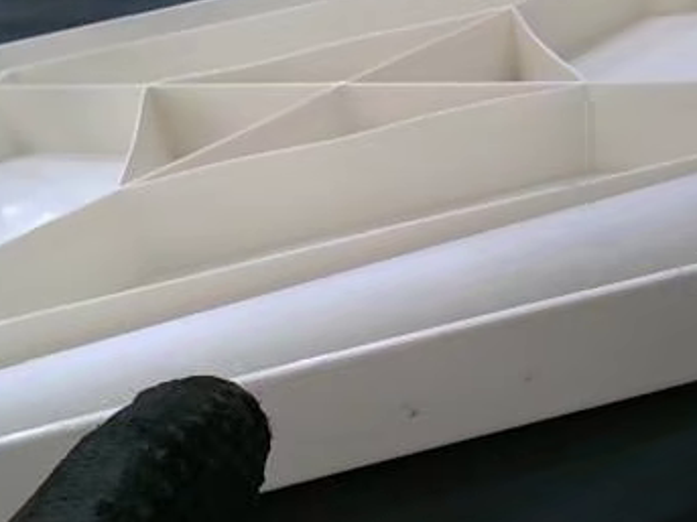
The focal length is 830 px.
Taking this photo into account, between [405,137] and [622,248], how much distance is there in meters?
0.104

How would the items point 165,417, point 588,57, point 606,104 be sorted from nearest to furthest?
point 165,417, point 606,104, point 588,57

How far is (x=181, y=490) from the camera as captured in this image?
0.077 metres

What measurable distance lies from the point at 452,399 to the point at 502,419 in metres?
0.015

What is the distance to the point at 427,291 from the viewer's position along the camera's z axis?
16.9cm

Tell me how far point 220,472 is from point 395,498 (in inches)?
4.02

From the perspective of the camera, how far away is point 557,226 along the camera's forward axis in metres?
0.172

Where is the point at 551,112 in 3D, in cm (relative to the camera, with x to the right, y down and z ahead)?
(6.4, -4.6, 25.7)

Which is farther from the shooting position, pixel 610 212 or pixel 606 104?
pixel 606 104

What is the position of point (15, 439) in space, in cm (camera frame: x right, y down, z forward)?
(-5.7, 3.1, 15.1)

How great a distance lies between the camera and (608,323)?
0.537 ft

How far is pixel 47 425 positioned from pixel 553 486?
10.1 cm

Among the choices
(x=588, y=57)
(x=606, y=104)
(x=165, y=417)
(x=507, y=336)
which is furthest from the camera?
(x=588, y=57)

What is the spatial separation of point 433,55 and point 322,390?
0.190 m

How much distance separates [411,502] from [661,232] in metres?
0.080

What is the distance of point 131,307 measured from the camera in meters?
0.191

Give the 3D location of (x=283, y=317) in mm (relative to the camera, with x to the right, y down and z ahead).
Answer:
(-13, 12, 173)

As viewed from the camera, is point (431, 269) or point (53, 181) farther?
point (53, 181)

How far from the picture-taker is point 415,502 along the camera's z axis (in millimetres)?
179

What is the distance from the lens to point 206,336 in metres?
0.170

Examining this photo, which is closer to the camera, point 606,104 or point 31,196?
point 606,104

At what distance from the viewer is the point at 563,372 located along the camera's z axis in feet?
0.562

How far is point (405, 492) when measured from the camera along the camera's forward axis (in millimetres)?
182
